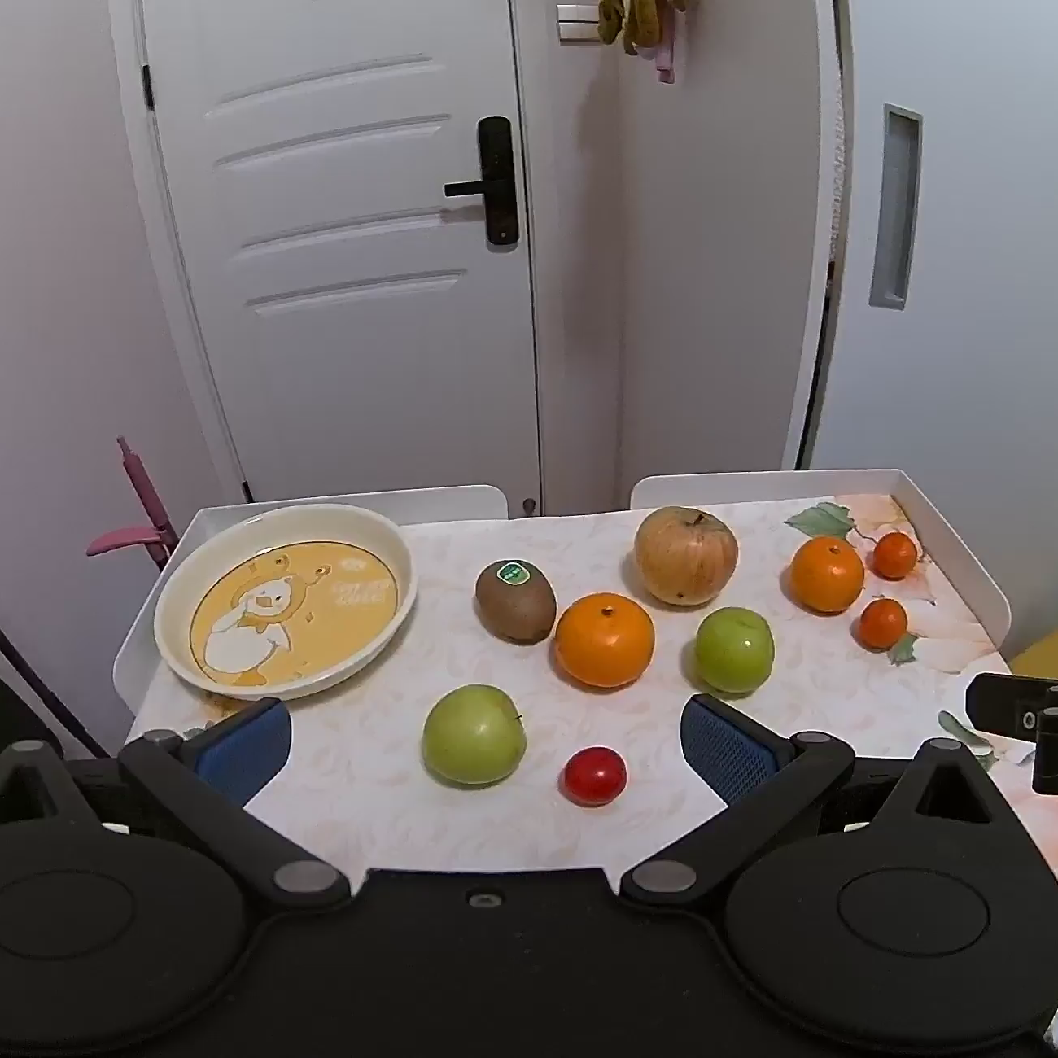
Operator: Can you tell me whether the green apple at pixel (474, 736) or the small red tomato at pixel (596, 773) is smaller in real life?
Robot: The small red tomato.
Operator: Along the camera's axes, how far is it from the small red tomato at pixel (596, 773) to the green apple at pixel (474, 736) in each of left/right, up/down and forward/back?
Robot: Left 6.3 centimetres, up 2.0 centimetres and forward 0.4 centimetres.
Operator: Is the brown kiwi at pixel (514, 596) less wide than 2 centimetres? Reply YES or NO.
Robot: NO.
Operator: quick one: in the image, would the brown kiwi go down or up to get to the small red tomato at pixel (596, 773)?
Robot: Down.
